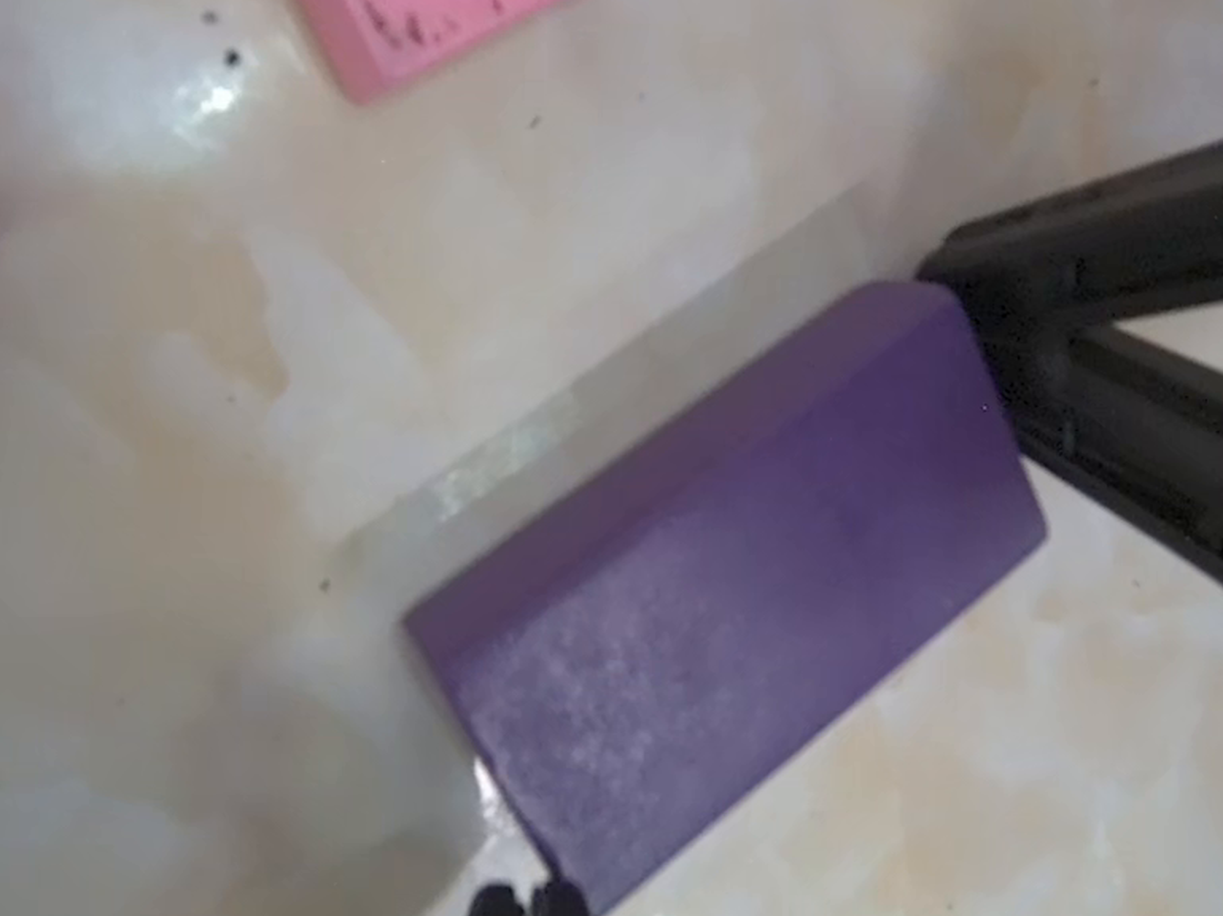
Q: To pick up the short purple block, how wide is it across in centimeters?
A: 3.0cm
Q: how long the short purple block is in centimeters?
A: 5.9cm
